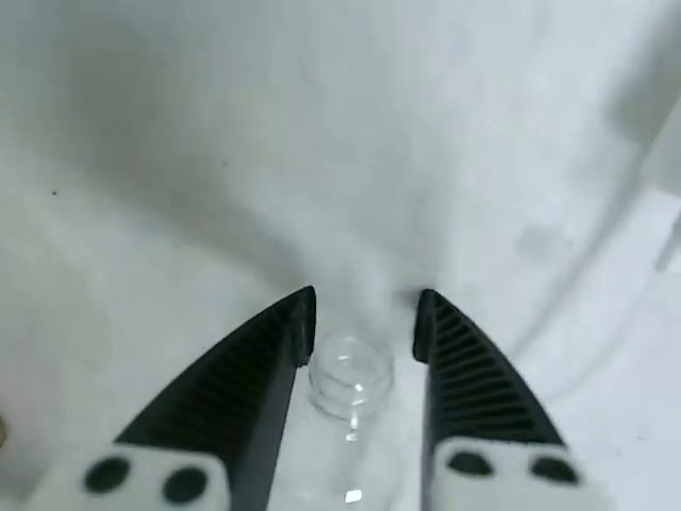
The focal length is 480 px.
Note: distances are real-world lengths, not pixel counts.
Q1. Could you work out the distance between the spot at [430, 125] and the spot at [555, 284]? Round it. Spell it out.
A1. Six centimetres.

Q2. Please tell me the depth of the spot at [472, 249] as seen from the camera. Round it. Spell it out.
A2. Thirteen centimetres.

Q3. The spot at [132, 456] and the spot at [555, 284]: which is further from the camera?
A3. The spot at [555, 284].

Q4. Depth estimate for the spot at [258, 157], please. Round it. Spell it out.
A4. Twelve centimetres.

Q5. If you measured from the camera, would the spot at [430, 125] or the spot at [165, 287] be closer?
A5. The spot at [430, 125].

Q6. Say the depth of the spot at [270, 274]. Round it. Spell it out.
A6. Fourteen centimetres.

